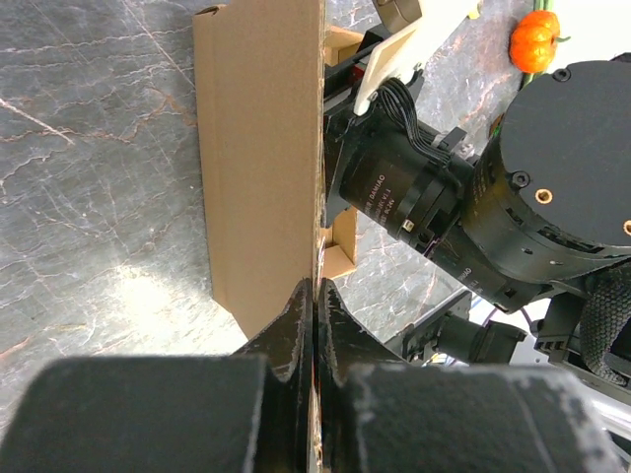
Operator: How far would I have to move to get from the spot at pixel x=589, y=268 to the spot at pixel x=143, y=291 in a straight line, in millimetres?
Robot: Roughly 250 mm in a straight line.
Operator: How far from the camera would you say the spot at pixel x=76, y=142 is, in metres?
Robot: It's about 0.21 m away.
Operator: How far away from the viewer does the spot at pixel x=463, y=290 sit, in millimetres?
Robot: About 665 mm.
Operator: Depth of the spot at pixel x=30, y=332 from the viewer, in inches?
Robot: The depth is 9 in.
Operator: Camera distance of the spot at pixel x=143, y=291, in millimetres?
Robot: 260 mm or so.
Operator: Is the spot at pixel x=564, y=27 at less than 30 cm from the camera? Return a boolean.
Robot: False
